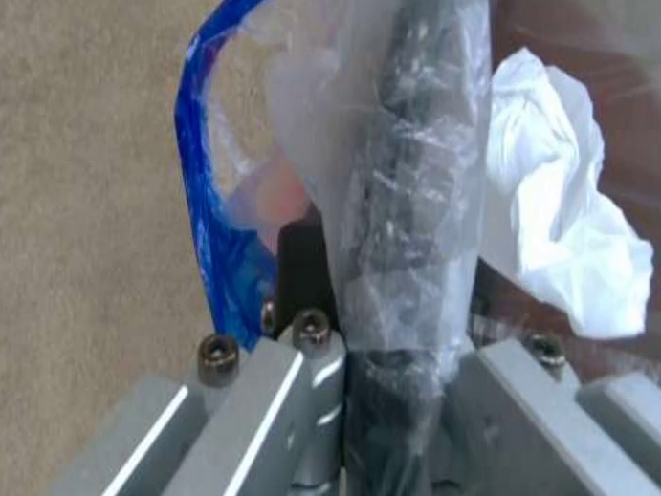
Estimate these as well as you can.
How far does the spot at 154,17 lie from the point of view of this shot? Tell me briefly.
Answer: Roughly 41.9 cm from the viewpoint.
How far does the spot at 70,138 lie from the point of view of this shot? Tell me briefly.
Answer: Roughly 38.5 cm from the viewpoint.
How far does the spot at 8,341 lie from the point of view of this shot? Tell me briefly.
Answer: Roughly 35.7 cm from the viewpoint.
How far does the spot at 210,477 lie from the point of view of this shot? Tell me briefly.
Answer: Roughly 6.8 cm from the viewpoint.
